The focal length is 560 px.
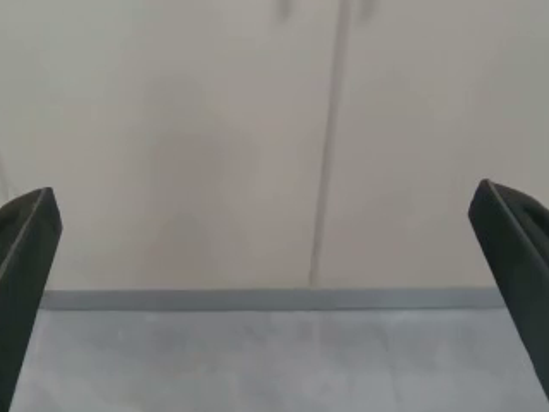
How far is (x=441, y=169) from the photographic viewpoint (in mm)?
658

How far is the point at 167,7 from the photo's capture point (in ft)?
1.664

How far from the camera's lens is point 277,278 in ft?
2.452

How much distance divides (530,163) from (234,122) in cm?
34.5

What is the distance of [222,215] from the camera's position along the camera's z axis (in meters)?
0.670

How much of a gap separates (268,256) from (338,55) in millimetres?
277

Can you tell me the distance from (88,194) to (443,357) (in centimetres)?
55.1

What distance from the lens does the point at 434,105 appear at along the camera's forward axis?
603 mm

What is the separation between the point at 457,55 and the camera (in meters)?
0.569

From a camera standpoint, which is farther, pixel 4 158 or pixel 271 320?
pixel 271 320

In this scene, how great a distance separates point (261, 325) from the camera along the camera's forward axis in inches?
33.05

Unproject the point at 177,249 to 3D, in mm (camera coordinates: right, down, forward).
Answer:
(-124, 55, 701)

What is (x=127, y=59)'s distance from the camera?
0.536 m

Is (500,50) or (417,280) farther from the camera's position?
(417,280)

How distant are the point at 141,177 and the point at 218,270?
17.4 cm

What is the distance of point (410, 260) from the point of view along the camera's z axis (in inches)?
29.58

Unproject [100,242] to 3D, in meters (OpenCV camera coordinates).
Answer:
(-0.218, 0.046, 0.681)

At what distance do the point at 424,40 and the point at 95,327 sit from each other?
594mm

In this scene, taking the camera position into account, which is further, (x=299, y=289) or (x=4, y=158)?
(x=299, y=289)

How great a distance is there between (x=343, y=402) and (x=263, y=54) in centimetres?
48.5

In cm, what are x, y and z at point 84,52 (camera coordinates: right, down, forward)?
(-18.2, -14.7, 52.7)
